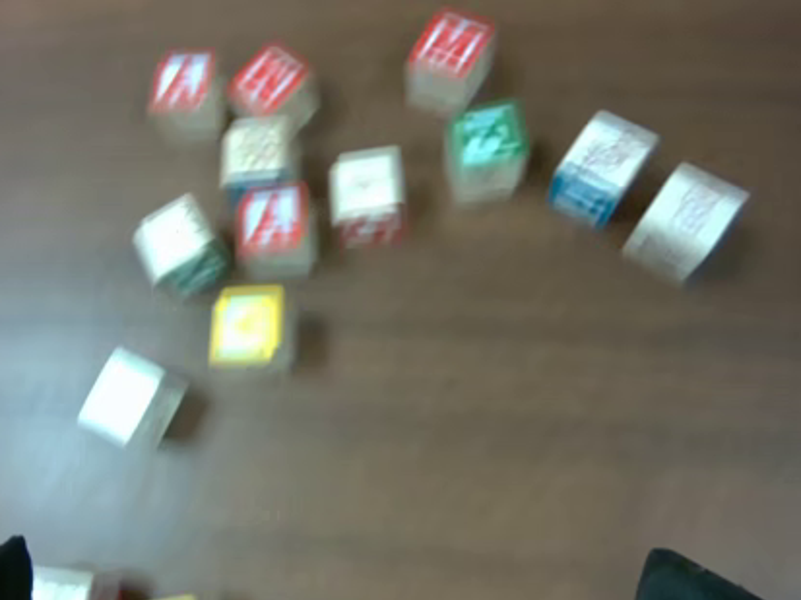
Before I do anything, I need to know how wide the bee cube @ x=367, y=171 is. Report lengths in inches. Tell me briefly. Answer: The width of the bee cube @ x=367, y=171 is 1.3 inches.
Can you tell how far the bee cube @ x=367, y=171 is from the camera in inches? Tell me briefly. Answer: The camera is separated from the bee cube @ x=367, y=171 by 11.5 inches.
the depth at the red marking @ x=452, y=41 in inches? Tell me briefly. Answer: The range from the camera to the red marking @ x=452, y=41 is 11.9 inches.
